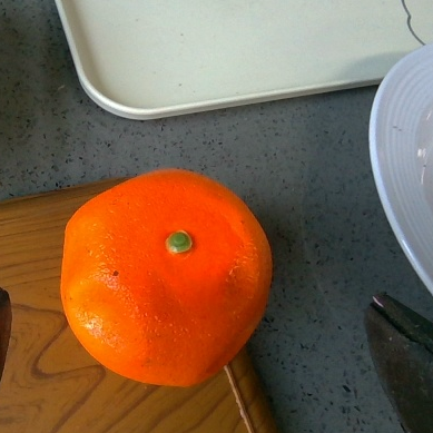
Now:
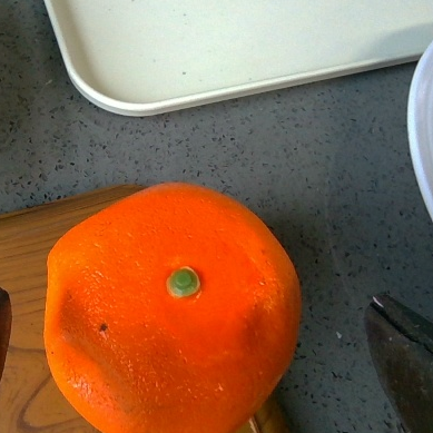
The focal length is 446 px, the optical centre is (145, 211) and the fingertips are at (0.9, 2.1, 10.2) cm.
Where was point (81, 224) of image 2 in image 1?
[96, 197]
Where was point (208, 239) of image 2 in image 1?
[199, 211]
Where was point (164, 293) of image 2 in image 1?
[163, 250]
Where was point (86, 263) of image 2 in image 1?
[102, 225]
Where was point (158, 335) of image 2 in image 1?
[158, 282]
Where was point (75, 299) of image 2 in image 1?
[92, 253]
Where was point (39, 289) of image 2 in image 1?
[51, 260]
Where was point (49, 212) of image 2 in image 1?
[60, 196]
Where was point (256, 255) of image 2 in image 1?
[237, 224]
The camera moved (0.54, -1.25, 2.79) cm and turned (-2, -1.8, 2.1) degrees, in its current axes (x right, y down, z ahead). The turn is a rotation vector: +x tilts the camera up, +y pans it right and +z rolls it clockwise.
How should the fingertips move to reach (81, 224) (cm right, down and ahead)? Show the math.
Same point in image 1: (96, 197)
Lens distortion: small
Corrected for the turn = (96, 197) rotated by (2, 1.8, -2.1) degrees = (109, 183)
Parallax in y = 183 - 224 = -41 px
Pixels from centre = 183 - 211 = -28 px
Depth = (focal length · move down - pixels from centre · move ahead) / parallax = (446 · (-1.25) - (-28) · 2.79) / (-41) = (-557.5 - (-78.12)) / (-41) = -479.38 / (-41) = 11.7 cm
Right of the camera = (x - centre x) · depth / focal length = (81 - 145) · 11.7 / 446 = -1.7 cm
Down from the camera = (y - centre y) · depth / focal length = (224 - 211) · 11.7 / 446 = 0.3 cm
From the fingertips = (right, down, depth) - fingertips = (-1.7, 0.3, 11.7) - (0.9, 2.1, 10.2) = (-2.6, -1.8, 1.5) cm
Would closing now pinch that exact spot? no
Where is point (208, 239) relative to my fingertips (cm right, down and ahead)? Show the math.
Same point in image 1: (199, 211)
Lens distortion: small
Corrected for the turn = (199, 211) rotated by (2, 1.8, -2.1) degrees = (213, 193)
Parallax in y = 193 - 239 = -46 px
Pixels from centre = 193 - 211 = -18 px
Depth = (focal length · move down - pixels from centre · move ahead) / parallax = (446 · (-1.25) - (-18) · 2.79) / (-46) = (-557.5 - (-50.22)) / (-46) = -507.28 / (-46) = 11.0 cm
Right of the camera = (x - centre x) · depth / focal length = (208 - 145) · 11.0 / 446 = 1.6 cm
Down from the camera = (y - centre y) · depth / focal length = (239 - 211) · 11.0 / 446 = 0.7 cm
From the fingertips = (right, down, depth) - fingertips = (1.6, 0.7, 11.0) - (0.9, 2.1, 10.2) = (0.7, -1.4, 0.8) cm
Would closing now pinch that exact spot? maybe
